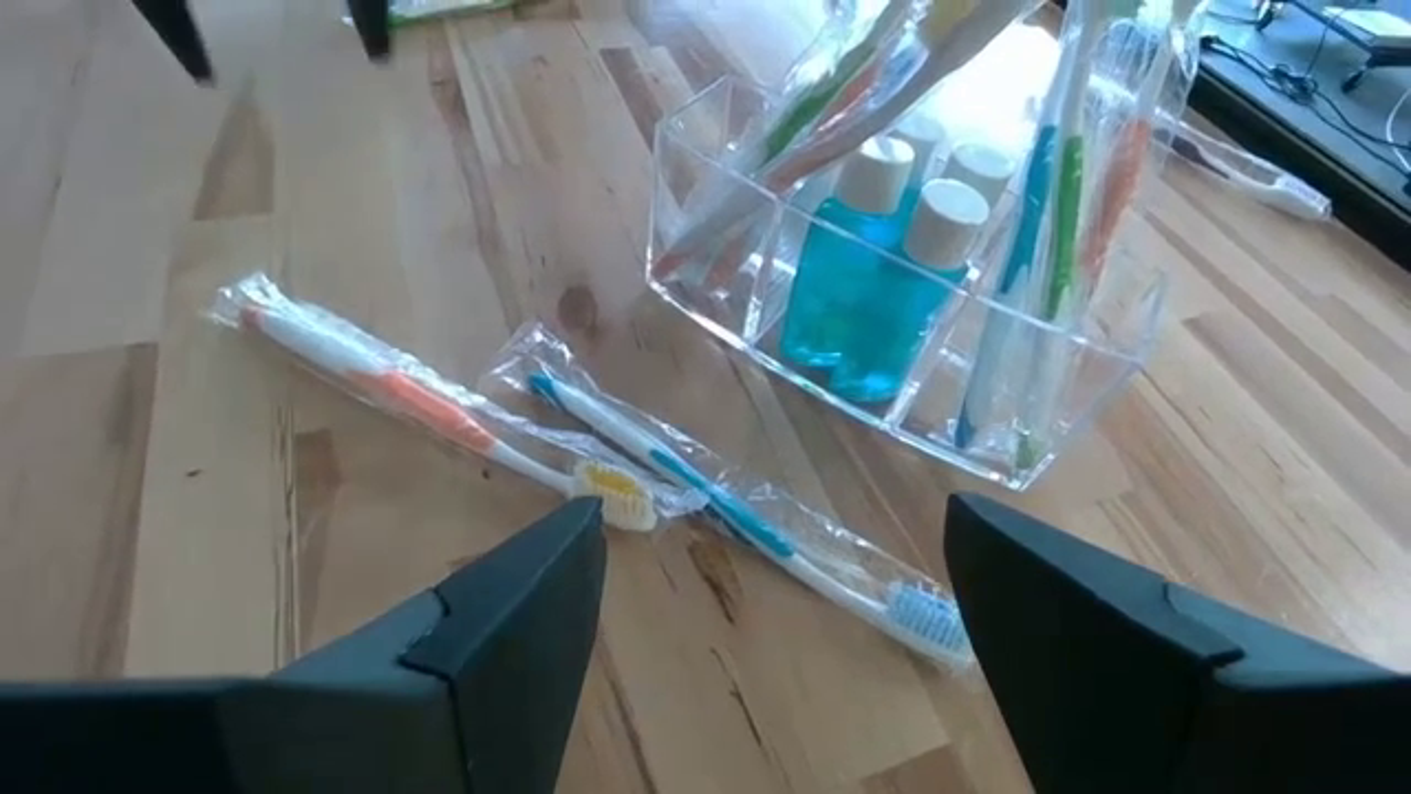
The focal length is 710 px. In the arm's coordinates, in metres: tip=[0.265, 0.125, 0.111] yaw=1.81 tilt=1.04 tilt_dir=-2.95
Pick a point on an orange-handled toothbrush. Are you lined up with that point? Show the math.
Orange-handled toothbrush: at (386, 387)
Spot straight below the gripper: (716, 726)
Offset right in the picture: about -0.123 m
Offset up in the picture: about 0.111 m
Picture right, in the arm's axes = (cos(yaw), sin(yaw)) = (cos(1.81), sin(1.81)) = (-0.237, 0.972)
Picture up, in the arm's axes = (-sin(yaw), cos(yaw)) = (-0.972, -0.237)
Move = offset right * picture right + offset up * picture up = -0.123 * (-0.237, 0.972) + 0.111 * (-0.972, -0.237) = (-0.079, -0.146) m
Target = tip + move = (0.265, 0.125) + (-0.079, -0.146) = (0.186, -0.021) m
Length of the move = sqrt((-0.079)^2 + (-0.146)^2) = 0.166 m
Lined up (within 0.02 m)? 0.166 >= 0.02, so no
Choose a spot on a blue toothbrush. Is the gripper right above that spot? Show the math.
Blue toothbrush: at (739, 512)
Spot straight below the gripper: (716, 726)
Offset right in the picture: about 0.006 m
Offset up in the picture: about 0.068 m
Picture right, in the arm's axes = (cos(yaw), sin(yaw)) = (cos(1.81), sin(1.81)) = (-0.237, 0.972)
Picture up, in the arm's axes = (-sin(yaw), cos(yaw)) = (-0.972, -0.237)
Move = offset right * picture right + offset up * picture up = 0.006 * (-0.237, 0.972) + 0.068 * (-0.972, -0.237) = (-0.068, -0.010) m
Target = tip + move = (0.265, 0.125) + (-0.068, -0.010) = (0.197, 0.115) m
Length of the move = sqrt((-0.068)^2 + (-0.010)^2) = 0.069 m
Lined up (within 0.02 m)? 0.069 >= 0.02, so no
